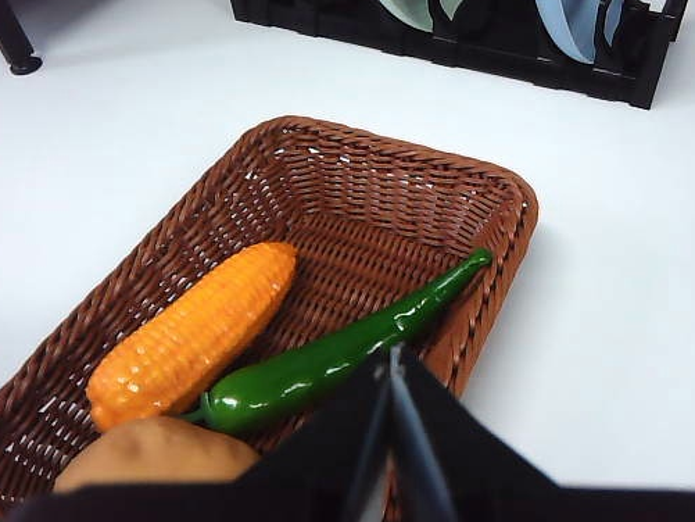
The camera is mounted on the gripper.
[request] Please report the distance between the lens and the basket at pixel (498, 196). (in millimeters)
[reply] 359
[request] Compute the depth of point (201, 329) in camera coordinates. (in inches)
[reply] 12.6
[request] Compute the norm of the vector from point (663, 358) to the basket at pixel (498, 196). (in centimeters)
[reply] 13.0
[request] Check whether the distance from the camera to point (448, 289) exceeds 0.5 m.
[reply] no
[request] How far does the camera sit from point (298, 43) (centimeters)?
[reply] 60.0
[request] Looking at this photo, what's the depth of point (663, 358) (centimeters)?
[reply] 34.5
